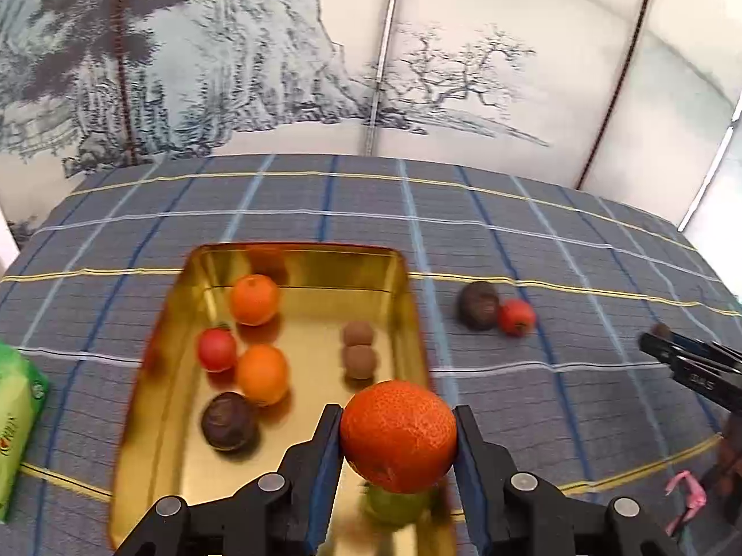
> Which of the orange mandarin at (x=399, y=429) or the red fruit at (x=517, y=317) would a right-to-left scan of the image pass over first? Return JSON.
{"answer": "the red fruit"}
> After swapping the positions of the orange mandarin at (x=399, y=429) and the red fruit at (x=517, y=317) in an editor, which side of the red fruit at (x=517, y=317) is the orange mandarin at (x=399, y=429) on, left or right? Return JSON.
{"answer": "right"}
> Which of the red fruit at (x=517, y=317) or the orange mandarin at (x=399, y=429) would a ball rolled straight from the camera at constant speed hit first, if aimed at each in turn? Return JSON.
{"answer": "the orange mandarin"}
> Leaving out the nearer of the red fruit at (x=517, y=317) and the orange mandarin at (x=399, y=429) to the camera, is the red fruit at (x=517, y=317) the one left? Return JSON.
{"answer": "yes"}
